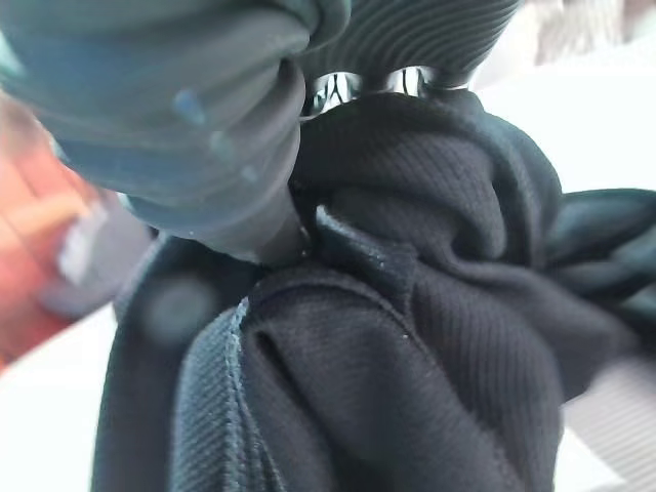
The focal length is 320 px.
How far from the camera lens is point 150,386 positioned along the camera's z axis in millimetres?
72

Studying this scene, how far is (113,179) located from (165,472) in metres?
0.06

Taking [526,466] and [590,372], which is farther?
[590,372]

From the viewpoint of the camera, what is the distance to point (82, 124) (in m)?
0.04

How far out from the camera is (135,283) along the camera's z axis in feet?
0.26

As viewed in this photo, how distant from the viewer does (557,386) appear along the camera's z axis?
0.229 ft

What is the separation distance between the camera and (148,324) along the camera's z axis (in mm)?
75

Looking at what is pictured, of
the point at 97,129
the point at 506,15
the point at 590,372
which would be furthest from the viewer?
the point at 590,372

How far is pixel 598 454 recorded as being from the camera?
0.11m

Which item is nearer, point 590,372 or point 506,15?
point 506,15

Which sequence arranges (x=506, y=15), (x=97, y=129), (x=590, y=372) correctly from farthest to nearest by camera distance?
(x=590, y=372)
(x=506, y=15)
(x=97, y=129)

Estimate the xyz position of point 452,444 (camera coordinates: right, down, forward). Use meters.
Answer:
(0.024, 0.033, 0.058)

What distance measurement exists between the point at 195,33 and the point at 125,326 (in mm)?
64

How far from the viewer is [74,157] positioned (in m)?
0.05

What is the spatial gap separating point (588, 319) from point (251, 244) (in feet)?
0.33

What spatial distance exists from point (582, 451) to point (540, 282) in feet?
0.25

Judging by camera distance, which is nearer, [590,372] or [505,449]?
[505,449]

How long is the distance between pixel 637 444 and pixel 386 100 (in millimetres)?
139

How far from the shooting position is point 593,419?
0.12m

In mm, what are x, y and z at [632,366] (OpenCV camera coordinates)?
(137, 46, 139)

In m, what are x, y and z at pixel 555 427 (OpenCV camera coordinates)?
(0.049, 0.034, 0.066)

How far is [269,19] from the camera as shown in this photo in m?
0.04

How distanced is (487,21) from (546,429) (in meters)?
0.08
